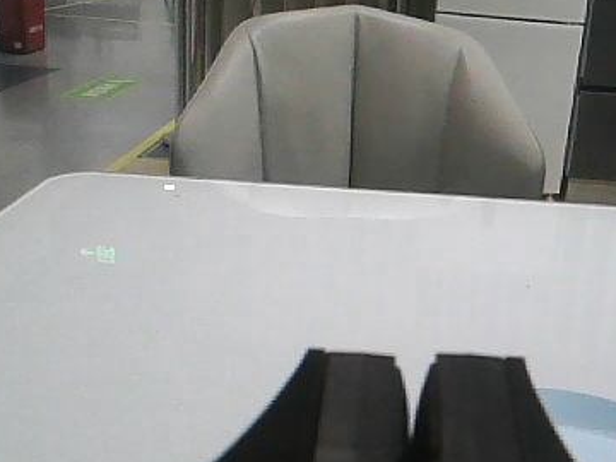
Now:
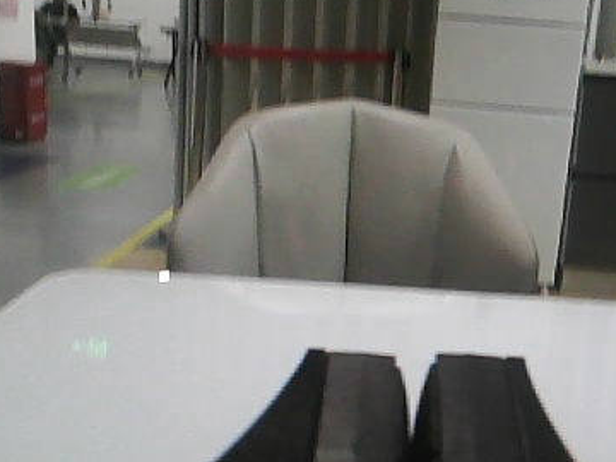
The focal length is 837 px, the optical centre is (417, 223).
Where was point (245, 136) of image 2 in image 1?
[246, 40]
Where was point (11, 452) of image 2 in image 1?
[19, 343]
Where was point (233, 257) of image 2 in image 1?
[236, 162]
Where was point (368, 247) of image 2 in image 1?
[373, 153]
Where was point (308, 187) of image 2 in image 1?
[312, 92]
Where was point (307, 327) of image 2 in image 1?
[312, 231]
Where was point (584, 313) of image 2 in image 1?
[590, 218]
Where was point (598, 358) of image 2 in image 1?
[603, 260]
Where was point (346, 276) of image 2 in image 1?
[351, 181]
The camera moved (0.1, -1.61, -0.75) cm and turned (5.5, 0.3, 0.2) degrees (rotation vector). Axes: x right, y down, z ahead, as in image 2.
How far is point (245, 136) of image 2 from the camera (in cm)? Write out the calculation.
In image 1: (246, 40)
Lens distortion: small
Corrected for the turn = (246, 40) rotated by (-5.5, -0.3, -0.2) degrees = (244, 123)
Disparity in y = 123 - 136 = -13 px
Pixels from centre = 123 - 223 = -100 px
Depth = (focal length * move down - pixels from centre * move ahead) / disparity = (837 * (-1.61) - (-100) * (-0.75)) / (-13) = (-1347.57 - 75) / (-13) = -1422.57 / (-13) = 109.4 cm
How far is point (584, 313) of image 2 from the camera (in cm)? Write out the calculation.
In image 1: (590, 218)
Lens distortion: small
Corrected for the turn = (590, 218) rotated by (-5.5, -0.3, -0.2) degrees = (586, 298)
Disparity in y = 298 - 313 = -15 px
Pixels from centre = 298 - 223 = 75 px
Depth = (focal length * move down - pixels from centre * move ahead) / disparity = (837 * (-1.61) - 75 * (-0.75)) / (-15) = (-1347.57 - (-56.25)) / (-15) = -1291.32 / (-15) = 86.1 cm
